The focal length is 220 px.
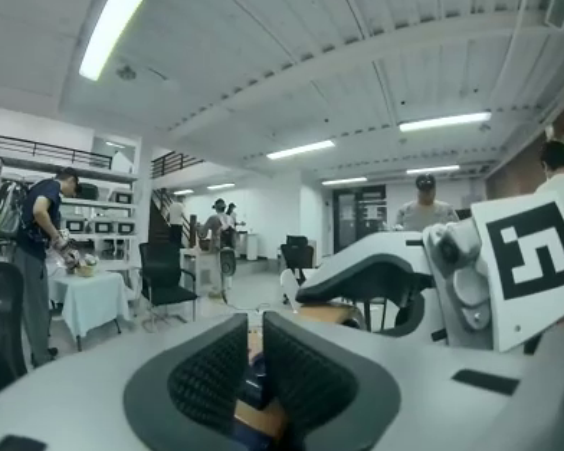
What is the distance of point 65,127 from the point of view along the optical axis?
4.639 metres

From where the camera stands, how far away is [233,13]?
1257mm

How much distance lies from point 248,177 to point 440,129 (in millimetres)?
4315

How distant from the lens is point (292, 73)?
199.3 cm

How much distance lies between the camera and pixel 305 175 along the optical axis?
5.186 metres

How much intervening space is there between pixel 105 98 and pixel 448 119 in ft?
14.654

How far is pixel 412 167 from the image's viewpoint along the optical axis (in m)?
4.805

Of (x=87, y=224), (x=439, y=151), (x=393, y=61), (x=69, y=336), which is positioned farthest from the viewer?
(x=439, y=151)

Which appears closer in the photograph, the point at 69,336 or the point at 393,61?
the point at 69,336

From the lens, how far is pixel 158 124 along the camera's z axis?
9.825ft

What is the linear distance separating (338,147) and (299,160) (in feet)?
3.555

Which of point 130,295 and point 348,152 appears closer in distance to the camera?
point 130,295

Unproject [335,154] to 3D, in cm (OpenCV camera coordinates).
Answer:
(122.5, -157.6, 465.9)

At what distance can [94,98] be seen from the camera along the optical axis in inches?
77.25

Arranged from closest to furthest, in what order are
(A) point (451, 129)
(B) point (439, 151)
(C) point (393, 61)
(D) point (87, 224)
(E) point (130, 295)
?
(C) point (393, 61)
(D) point (87, 224)
(E) point (130, 295)
(A) point (451, 129)
(B) point (439, 151)

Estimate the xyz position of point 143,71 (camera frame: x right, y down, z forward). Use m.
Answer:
(-1.486, -1.702, 1.741)

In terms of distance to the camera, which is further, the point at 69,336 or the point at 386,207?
the point at 386,207

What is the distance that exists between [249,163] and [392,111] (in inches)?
123.15

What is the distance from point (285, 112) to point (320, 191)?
293.9 cm

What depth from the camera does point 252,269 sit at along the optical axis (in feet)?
17.171

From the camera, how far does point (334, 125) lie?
3.370 m

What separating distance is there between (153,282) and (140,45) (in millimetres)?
2442

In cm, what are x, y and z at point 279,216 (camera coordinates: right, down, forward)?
(-4.9, -22.7, 523.8)
